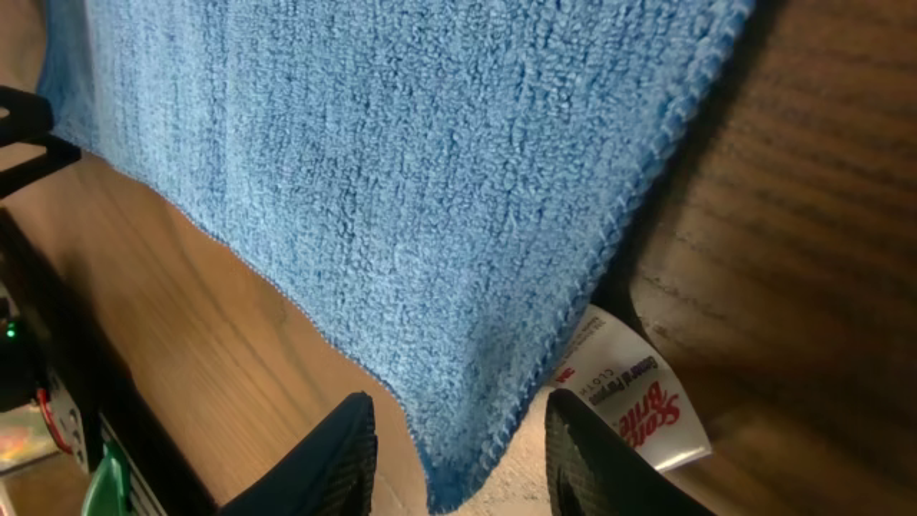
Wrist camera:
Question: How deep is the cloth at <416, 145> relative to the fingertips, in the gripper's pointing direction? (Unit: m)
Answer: 0.036 meters

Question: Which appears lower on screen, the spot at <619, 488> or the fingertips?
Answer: the spot at <619, 488>

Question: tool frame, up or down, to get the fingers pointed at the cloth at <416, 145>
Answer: up

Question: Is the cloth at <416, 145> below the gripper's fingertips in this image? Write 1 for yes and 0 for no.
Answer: 0

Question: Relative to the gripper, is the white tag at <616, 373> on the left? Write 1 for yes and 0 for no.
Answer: 0

